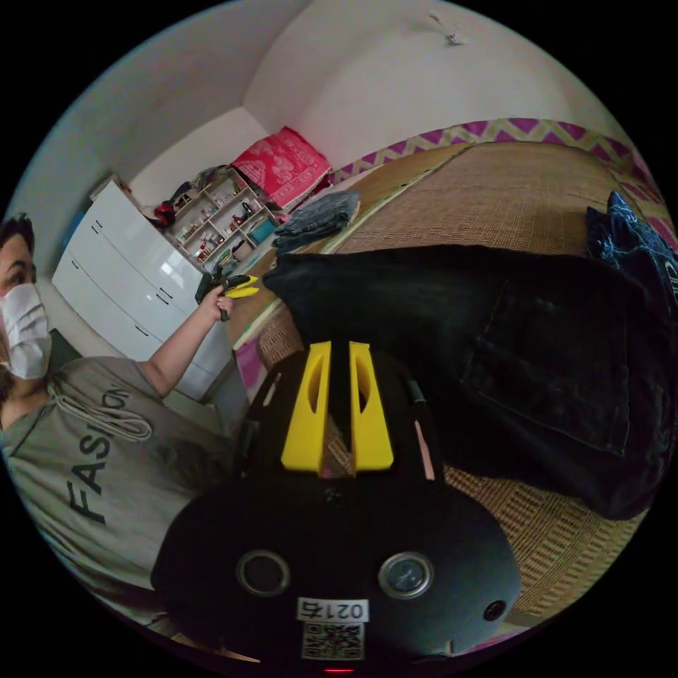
What is the depth value of pixel x=487, y=342?
a) 0.24 metres
b) 0.12 metres
=> a) 0.24 metres
depth check: pixel x=189, y=273 vs pixel x=260, y=224, which is farther
a) pixel x=260, y=224
b) pixel x=189, y=273
=> a) pixel x=260, y=224
Please compute the straight-line distance between pixel x=189, y=273 and pixel x=217, y=198.
a) 6.08 metres
b) 2.96 metres
c) 0.70 metres
d) 1.44 metres
=> d) 1.44 metres
Which one is closer up, pixel x=417, y=270 or pixel x=217, y=198?
a) pixel x=217, y=198
b) pixel x=417, y=270
=> b) pixel x=417, y=270
How much is the distance from pixel x=417, y=270 to pixel x=441, y=265?
a) 0.04 metres
b) 0.08 metres
c) 0.05 metres
=> c) 0.05 metres
Tell me whether pixel x=441, y=265 is closer to the camera than pixel x=233, y=239.
a) No
b) Yes
=> b) Yes
